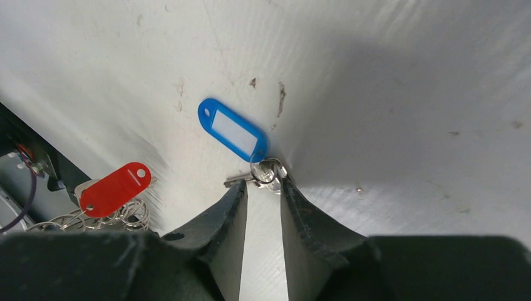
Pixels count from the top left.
Would tapping the red key tag at pixel [120, 186] from the left move it closer to the middle of the image? yes
If a reach ended at the red key tag at pixel [120, 186] instead of the blue tag at pixel [231, 128], which way must the arm go to fix it, right or left? right
